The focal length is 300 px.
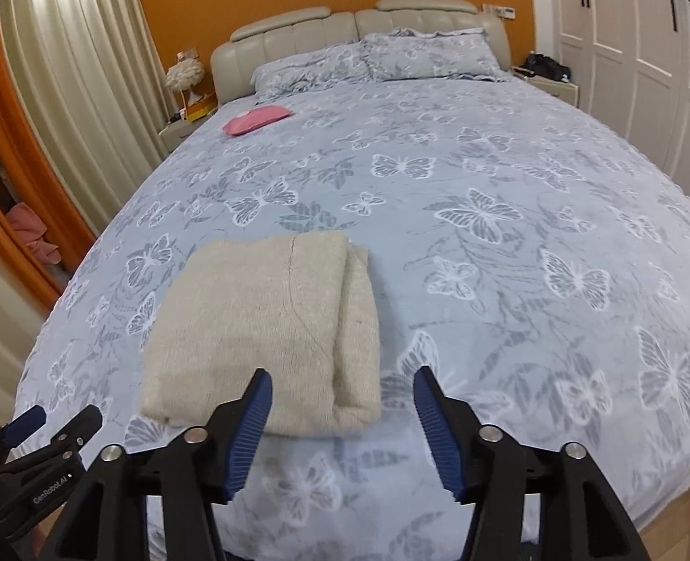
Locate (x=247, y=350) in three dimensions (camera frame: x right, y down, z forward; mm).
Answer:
(-87, 62, 259)

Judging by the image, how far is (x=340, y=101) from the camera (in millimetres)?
967

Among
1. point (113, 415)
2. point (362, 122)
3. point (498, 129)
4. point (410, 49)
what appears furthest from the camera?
point (410, 49)

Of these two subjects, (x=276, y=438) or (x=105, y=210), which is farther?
(x=105, y=210)

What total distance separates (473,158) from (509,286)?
32.8 cm

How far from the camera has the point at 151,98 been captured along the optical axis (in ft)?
5.037

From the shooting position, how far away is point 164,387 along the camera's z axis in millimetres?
251

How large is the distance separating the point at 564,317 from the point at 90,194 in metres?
1.840

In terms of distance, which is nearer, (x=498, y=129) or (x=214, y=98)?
(x=498, y=129)

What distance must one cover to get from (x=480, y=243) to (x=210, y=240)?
1.358ft

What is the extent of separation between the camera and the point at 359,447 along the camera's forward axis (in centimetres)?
22.2

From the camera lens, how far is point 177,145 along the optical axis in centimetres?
167.1

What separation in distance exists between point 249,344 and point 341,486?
0.147 m

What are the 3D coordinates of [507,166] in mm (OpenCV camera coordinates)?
(303, -219, 490)

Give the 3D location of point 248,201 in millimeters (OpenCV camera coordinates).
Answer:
(-181, -151, 544)

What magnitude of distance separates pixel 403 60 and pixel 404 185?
1.043 metres

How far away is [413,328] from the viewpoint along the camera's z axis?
0.293 meters

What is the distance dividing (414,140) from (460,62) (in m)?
0.905

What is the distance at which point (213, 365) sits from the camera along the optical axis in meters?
0.256

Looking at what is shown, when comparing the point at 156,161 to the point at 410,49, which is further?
the point at 156,161

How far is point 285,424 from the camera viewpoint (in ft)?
0.766

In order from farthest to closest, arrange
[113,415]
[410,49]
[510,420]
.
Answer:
1. [410,49]
2. [113,415]
3. [510,420]

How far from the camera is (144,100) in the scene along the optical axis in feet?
4.866
